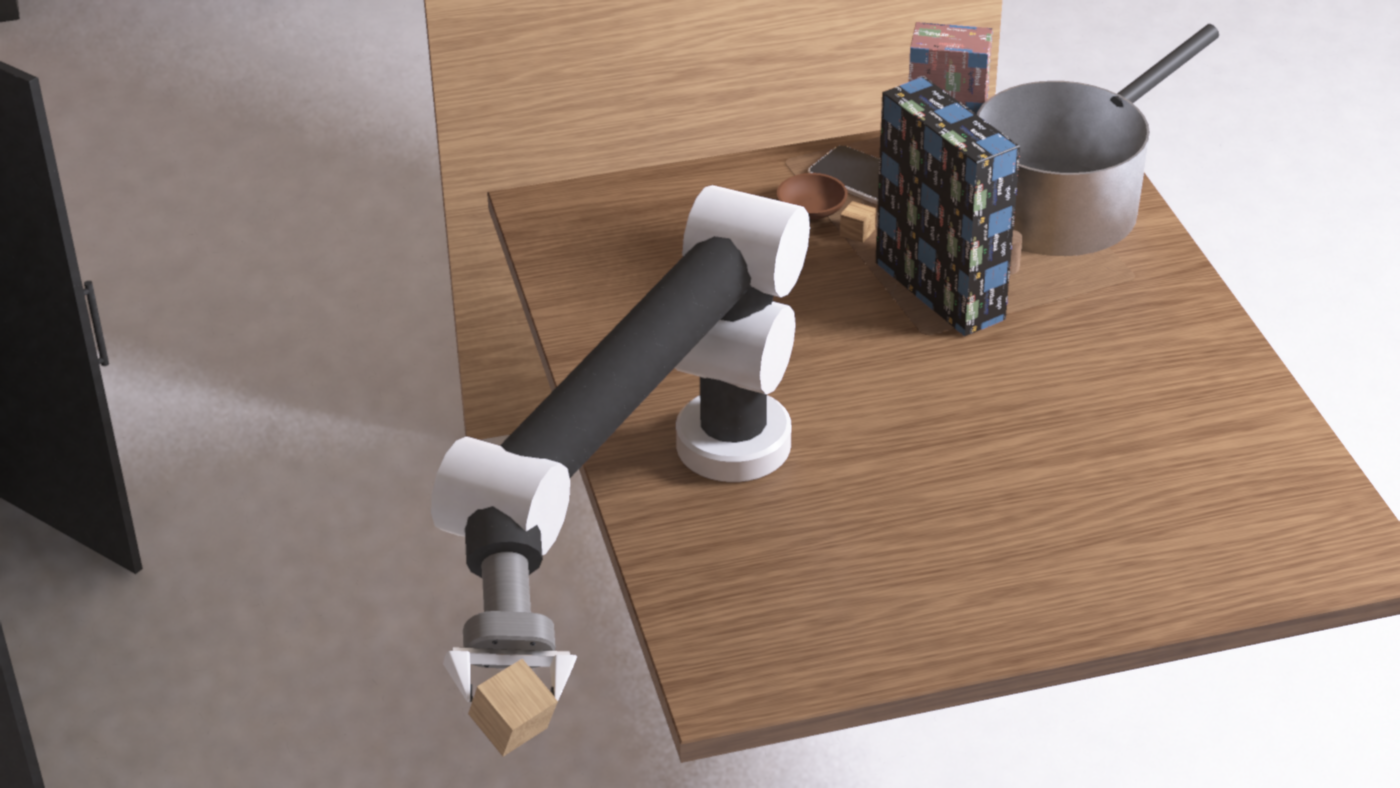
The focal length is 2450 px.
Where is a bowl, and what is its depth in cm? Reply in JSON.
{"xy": [813, 194], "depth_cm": 292.1}
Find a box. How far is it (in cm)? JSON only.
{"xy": [946, 204], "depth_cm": 264.2}
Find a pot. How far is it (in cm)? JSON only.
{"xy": [1080, 144], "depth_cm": 294.5}
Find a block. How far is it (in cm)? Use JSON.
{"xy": [857, 221], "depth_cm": 283.6}
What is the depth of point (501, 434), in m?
3.622
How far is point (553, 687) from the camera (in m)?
2.179
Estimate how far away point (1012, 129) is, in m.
2.929
